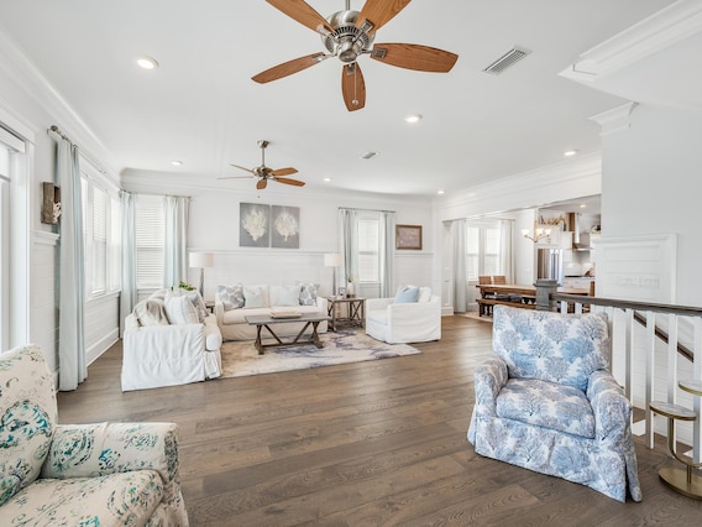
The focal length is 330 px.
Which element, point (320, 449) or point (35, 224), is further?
point (35, 224)

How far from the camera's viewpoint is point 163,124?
11.7 feet

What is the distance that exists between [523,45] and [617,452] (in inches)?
102

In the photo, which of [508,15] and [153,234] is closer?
[508,15]

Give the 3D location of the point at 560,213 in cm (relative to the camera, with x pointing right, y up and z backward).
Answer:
(577, 139, -948)

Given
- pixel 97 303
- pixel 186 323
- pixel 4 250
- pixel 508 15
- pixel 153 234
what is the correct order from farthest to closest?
pixel 153 234 > pixel 97 303 > pixel 186 323 > pixel 4 250 > pixel 508 15

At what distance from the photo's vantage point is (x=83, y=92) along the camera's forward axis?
287 cm

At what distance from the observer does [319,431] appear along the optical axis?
8.29ft

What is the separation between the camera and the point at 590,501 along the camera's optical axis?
1.88 metres

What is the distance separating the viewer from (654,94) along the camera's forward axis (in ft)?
8.50

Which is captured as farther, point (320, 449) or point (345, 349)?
point (345, 349)

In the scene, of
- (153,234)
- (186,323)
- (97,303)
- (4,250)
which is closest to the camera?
(4,250)

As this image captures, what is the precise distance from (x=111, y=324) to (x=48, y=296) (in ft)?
7.43

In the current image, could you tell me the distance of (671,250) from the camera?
10.2 feet

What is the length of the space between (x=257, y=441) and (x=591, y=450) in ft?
6.90

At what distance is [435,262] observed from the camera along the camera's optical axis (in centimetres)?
818

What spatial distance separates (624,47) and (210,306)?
18.7ft

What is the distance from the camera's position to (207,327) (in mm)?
4042

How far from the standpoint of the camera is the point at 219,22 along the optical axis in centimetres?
205

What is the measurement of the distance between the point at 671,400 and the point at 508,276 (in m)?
7.28

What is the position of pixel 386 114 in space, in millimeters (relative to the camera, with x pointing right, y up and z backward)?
(351, 1528, -3421)

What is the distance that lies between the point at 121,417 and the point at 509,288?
7062 mm

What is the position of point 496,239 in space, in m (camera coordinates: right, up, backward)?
(3.93, 0.66, -9.24)
